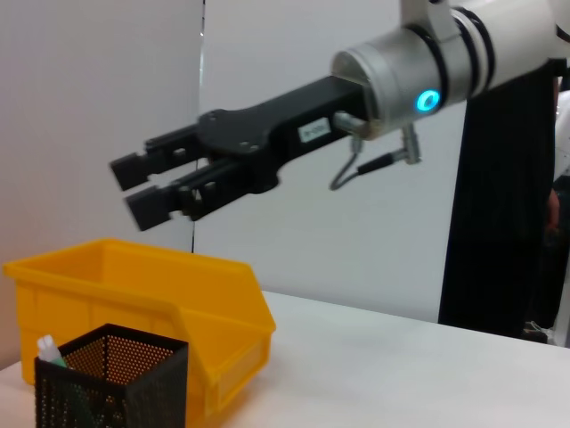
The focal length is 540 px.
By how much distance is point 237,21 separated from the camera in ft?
2.68

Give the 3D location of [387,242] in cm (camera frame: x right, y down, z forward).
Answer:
(16.3, 3.9, 80.6)

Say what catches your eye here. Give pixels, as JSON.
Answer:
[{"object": "holder", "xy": [111, 375]}]

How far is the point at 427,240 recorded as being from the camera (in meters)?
0.79

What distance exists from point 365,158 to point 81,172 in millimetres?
393

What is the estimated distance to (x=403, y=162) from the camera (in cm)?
78.0

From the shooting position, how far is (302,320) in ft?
2.42

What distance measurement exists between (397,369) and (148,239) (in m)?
0.39

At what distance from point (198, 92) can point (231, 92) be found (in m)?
0.05

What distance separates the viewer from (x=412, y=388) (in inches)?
22.57

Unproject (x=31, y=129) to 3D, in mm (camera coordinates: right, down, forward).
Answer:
(-251, -88, 556)

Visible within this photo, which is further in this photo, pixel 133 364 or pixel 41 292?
pixel 41 292

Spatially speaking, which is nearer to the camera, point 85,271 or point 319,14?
point 85,271

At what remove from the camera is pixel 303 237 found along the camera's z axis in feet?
2.76

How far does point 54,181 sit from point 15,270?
14.1cm

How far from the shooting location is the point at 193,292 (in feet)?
1.87

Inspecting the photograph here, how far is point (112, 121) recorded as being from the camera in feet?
2.20

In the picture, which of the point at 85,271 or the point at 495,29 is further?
the point at 85,271
